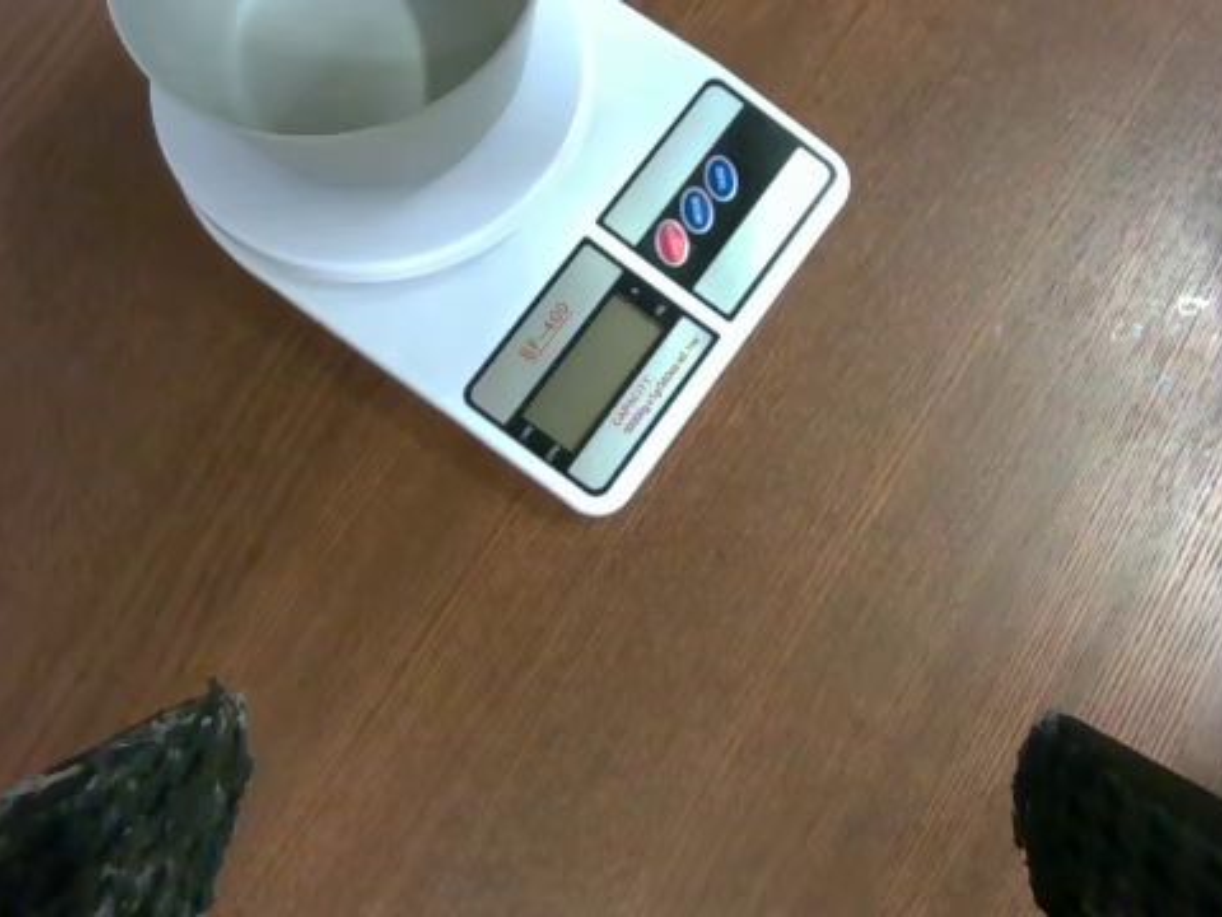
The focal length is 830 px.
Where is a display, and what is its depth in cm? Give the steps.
Pixel: (574, 398)
Edges: (548, 433), (641, 308)
Size in the image = √((641 − 548)² + (433 − 308)²) = 156 px
True size ≈ 5.2 cm
Depth = focal length × true size / size in the image = 830 × 5.2 / 156 = 27.7 cm
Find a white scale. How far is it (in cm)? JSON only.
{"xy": [551, 284], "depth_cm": 27.3}
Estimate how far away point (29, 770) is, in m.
0.27
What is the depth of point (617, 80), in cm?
28.4
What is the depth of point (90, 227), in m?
0.30
